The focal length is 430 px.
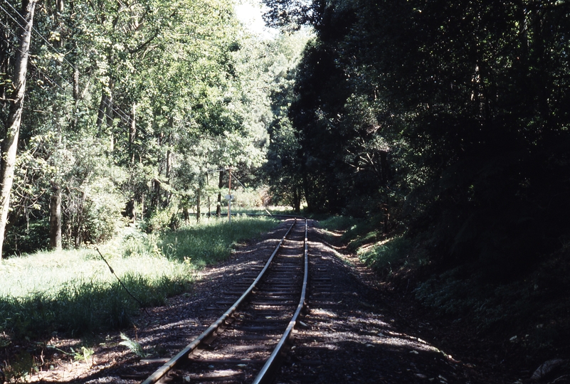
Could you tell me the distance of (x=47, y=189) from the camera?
675 inches

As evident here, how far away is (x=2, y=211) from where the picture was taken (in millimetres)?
12797

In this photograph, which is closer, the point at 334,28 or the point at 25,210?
the point at 25,210

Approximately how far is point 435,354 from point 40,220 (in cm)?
2207

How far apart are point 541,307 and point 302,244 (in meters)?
13.9

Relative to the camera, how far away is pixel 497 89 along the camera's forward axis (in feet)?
30.2

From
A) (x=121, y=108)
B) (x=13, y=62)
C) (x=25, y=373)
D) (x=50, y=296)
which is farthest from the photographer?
(x=121, y=108)

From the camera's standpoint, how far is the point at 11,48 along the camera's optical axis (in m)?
15.8

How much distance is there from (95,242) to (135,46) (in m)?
9.02

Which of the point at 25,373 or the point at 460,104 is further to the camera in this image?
the point at 460,104

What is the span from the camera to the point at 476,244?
870 centimetres

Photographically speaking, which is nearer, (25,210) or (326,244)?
(25,210)

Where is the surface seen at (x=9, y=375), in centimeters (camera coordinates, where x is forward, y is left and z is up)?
(477, 303, -202)

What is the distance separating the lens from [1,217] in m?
13.0

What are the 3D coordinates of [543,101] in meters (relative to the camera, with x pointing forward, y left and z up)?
(7.96, -4.74, 1.66)

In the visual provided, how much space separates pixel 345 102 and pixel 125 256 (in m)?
14.4

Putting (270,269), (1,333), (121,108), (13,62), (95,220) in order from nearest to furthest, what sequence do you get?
1. (1,333)
2. (270,269)
3. (13,62)
4. (95,220)
5. (121,108)

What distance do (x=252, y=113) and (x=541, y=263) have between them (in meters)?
41.6

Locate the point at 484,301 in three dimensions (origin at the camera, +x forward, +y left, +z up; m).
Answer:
(8.01, -3.68, -2.02)

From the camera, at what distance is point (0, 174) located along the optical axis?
42.8 ft

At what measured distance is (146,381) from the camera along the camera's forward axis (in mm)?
4230

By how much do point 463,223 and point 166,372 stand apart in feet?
20.8

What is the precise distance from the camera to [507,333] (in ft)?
22.6
